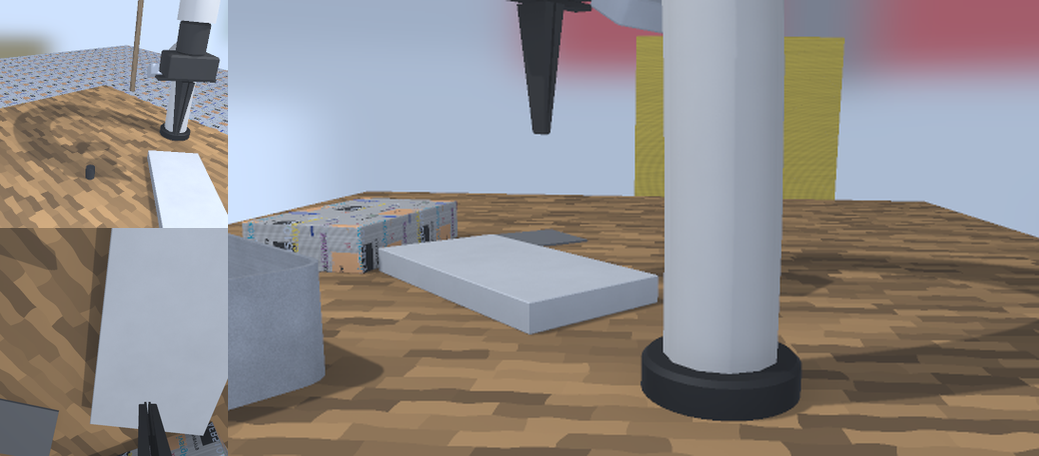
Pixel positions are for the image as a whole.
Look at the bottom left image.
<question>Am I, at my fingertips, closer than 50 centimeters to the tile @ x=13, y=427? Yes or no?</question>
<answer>Yes.</answer>
